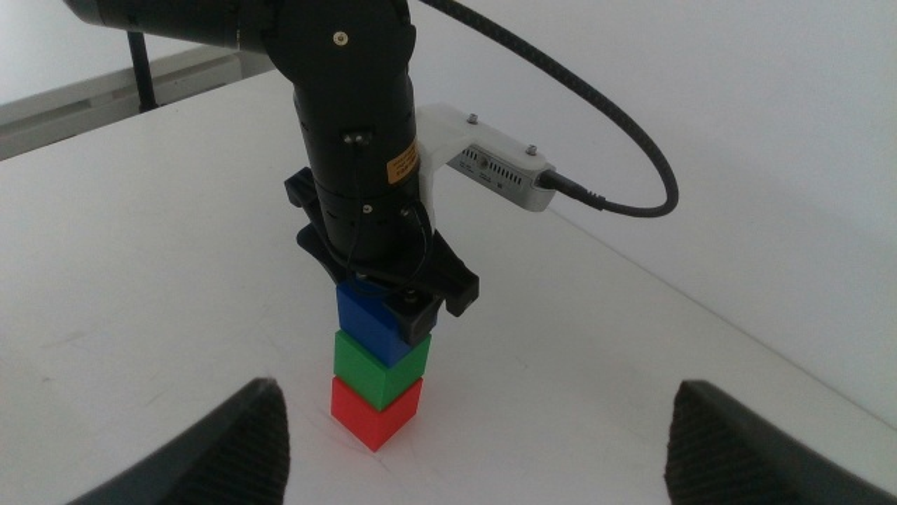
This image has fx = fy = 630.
**Looking at the gripper, is the green cube off to its left or its right? Answer in a sentence.**
In this image, the green cube sits on the gripper's left.

**Project the fingertip-to-green cube vector onto the approach axis: how long is it? A rough figure will do. Answer in a sentence.**
The approach-axis offset between the TCP and the green cube is 11 in.

